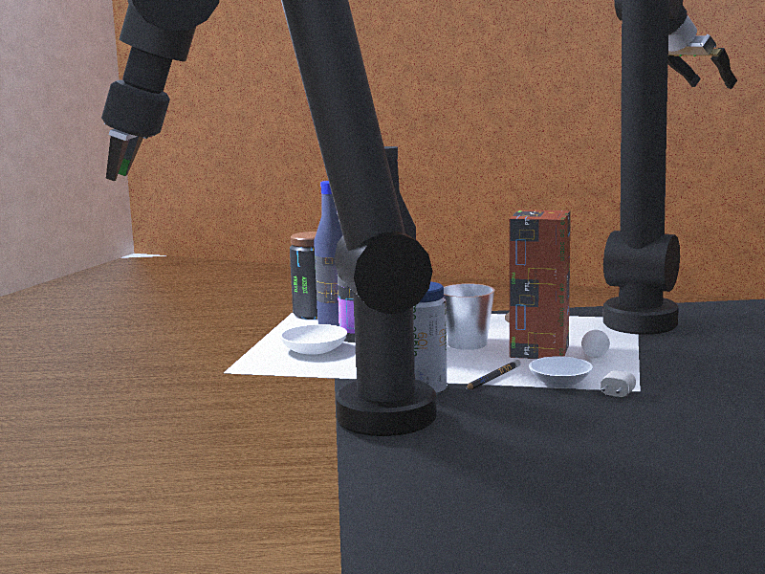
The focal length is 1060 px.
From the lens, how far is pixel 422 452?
3.910 ft

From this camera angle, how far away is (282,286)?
527.6cm

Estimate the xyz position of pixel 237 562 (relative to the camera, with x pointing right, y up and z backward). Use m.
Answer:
(-0.349, -0.664, -2.544)

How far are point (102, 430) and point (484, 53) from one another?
8.706 ft

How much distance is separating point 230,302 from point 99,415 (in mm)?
1494

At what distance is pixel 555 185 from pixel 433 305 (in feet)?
12.505

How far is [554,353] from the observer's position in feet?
4.919

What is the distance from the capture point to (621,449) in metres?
1.185

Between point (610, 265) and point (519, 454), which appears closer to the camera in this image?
point (519, 454)

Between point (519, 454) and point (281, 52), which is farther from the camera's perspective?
point (281, 52)

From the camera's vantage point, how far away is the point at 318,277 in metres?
1.692

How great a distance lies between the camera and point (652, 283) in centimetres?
160.2

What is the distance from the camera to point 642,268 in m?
1.595

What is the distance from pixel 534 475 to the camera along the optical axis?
3.682ft

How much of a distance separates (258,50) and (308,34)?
453.6 cm

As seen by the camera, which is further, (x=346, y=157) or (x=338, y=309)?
(x=338, y=309)

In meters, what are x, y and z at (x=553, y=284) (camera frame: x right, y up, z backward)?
(0.238, 0.003, -1.476)
